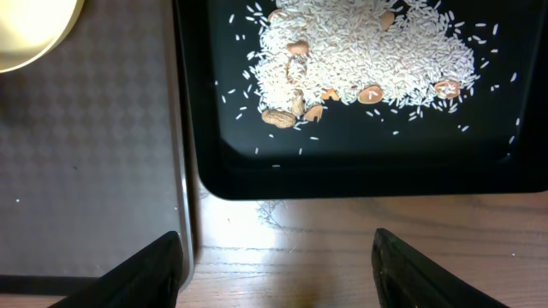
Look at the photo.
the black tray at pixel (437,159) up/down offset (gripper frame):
3.2 centimetres down
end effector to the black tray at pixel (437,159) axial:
14.2 centimetres
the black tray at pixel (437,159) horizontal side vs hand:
right
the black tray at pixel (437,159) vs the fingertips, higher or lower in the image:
higher
